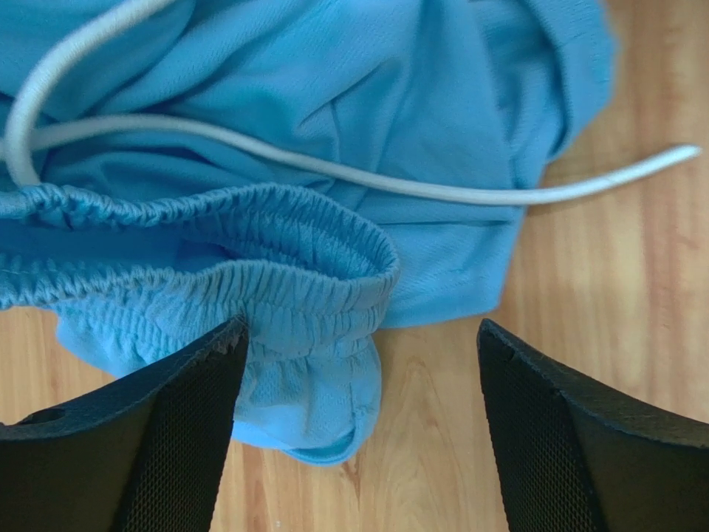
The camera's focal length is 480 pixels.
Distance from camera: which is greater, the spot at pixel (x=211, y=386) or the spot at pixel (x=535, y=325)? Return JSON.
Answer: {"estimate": "spot at pixel (x=535, y=325)"}
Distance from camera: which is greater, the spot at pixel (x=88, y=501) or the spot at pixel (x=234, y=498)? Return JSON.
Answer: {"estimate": "spot at pixel (x=234, y=498)"}
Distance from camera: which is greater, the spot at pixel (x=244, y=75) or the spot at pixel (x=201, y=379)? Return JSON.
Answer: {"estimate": "spot at pixel (x=244, y=75)"}
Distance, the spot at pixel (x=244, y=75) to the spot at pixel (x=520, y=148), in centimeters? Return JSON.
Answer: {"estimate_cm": 11.2}
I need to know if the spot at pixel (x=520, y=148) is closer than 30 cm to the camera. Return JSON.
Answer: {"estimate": true}
